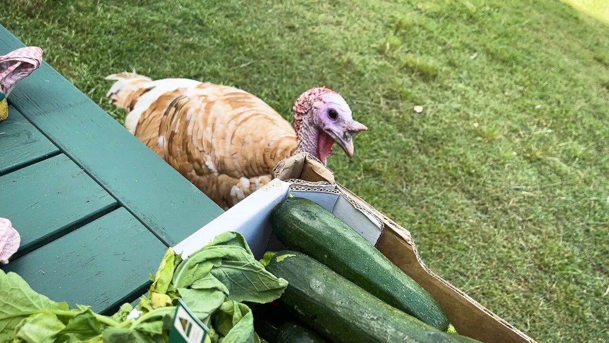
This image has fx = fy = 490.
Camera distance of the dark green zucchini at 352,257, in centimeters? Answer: 74.5cm.
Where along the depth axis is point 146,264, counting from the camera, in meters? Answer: 0.690m.
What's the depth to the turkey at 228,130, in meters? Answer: 1.121m.
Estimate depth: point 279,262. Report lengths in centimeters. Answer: 71.8cm.
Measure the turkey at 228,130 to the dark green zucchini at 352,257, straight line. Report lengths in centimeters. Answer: 50.4cm.
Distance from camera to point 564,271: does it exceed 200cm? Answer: No.
